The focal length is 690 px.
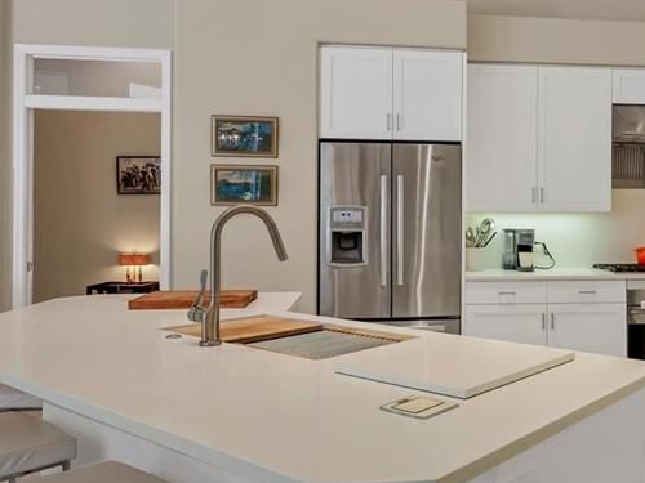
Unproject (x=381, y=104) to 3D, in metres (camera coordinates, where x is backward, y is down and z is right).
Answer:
(-4.16, -0.83, 0.36)

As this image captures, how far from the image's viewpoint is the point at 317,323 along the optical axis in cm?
232

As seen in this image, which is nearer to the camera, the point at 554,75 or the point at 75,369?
the point at 75,369

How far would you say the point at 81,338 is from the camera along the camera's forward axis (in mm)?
2178

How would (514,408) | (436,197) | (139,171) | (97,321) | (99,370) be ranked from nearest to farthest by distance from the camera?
1. (514,408)
2. (99,370)
3. (97,321)
4. (436,197)
5. (139,171)

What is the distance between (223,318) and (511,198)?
8.42 feet

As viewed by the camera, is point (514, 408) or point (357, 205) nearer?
point (514, 408)

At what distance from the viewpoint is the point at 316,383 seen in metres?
1.57

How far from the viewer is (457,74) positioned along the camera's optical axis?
4.15 metres

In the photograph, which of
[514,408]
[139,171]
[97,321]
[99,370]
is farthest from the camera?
[139,171]

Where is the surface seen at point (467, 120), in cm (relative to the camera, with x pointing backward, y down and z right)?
(-437, -79, 95)

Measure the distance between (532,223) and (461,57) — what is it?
4.54ft

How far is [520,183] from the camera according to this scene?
14.6 ft

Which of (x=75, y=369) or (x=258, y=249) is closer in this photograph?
(x=75, y=369)

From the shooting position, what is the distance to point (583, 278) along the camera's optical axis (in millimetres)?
4224

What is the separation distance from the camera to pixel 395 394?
1.45 meters

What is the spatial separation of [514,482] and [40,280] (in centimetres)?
585

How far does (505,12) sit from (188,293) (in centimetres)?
322

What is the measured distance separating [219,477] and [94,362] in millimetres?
424

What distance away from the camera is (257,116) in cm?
421

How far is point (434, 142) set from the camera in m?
4.16

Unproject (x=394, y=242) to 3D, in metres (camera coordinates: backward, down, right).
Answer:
(-4.15, 0.01, 0.44)

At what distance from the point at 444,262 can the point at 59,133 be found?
3.83 meters
